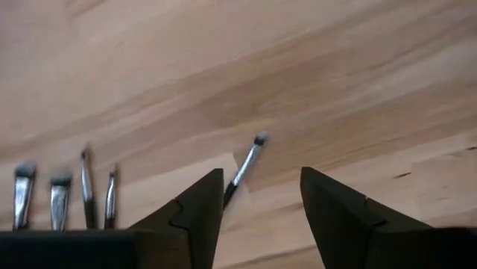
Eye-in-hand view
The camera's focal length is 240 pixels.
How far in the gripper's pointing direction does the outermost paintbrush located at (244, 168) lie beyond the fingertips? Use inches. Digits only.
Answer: 1.7
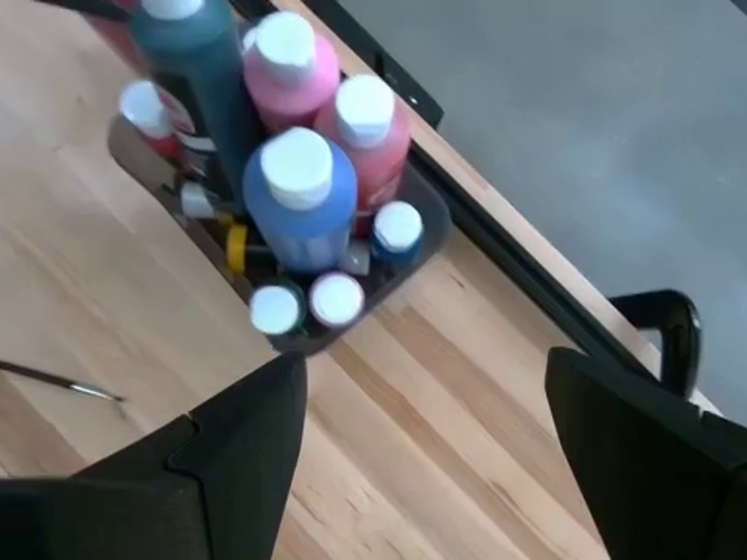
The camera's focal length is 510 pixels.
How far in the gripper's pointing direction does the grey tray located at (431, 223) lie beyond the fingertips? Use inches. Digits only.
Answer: 8.2
